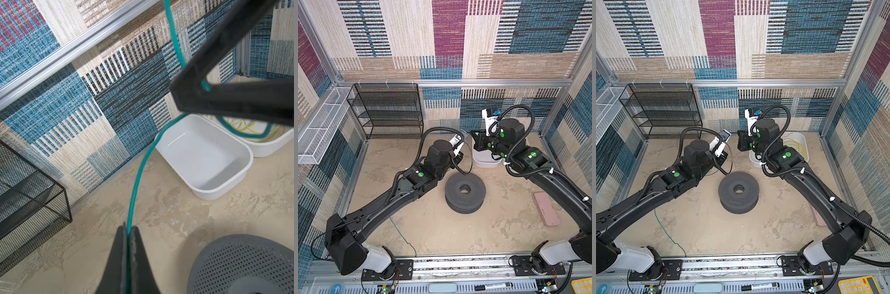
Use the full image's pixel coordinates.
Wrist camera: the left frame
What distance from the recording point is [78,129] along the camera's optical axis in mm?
480

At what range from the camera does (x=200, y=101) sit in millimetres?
79

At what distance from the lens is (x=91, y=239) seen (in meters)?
0.47

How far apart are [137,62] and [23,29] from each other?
0.29m

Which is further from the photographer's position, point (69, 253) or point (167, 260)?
point (69, 253)

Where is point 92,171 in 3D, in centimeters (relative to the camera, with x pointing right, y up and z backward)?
(-19.7, -7.9, -56.8)

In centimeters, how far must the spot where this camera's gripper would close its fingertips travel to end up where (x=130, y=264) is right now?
2.6

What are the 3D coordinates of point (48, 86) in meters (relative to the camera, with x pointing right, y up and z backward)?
(-0.249, 0.142, -0.386)

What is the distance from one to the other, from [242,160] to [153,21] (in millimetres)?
418

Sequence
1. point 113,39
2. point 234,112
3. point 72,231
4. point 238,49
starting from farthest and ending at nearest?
1. point 238,49
2. point 72,231
3. point 113,39
4. point 234,112

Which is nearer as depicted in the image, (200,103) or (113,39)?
(200,103)

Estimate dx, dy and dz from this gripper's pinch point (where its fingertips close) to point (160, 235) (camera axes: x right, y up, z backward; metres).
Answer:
(0.041, -0.153, -0.317)

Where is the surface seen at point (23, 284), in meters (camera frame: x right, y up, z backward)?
(-0.355, -0.370, -0.451)

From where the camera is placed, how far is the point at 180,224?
413 mm

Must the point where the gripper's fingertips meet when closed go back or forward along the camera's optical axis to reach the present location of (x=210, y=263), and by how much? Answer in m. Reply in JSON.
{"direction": "forward", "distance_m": 0.200}

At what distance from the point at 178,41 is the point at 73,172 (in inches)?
20.65

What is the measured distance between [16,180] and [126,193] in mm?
327

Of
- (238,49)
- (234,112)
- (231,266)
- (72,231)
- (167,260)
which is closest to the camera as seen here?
(234,112)

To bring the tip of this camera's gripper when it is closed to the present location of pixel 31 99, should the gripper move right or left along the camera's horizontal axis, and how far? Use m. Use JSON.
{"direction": "left", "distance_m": 0.277}

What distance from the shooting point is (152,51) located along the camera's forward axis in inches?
19.53

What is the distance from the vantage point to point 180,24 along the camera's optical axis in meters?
0.51

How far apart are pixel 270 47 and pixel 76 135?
27.93 inches

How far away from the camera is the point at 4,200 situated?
0.38 metres

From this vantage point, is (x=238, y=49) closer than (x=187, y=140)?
No

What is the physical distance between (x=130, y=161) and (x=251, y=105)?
56.2cm

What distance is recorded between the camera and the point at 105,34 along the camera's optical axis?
1.161 ft

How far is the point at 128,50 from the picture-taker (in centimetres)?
45.6
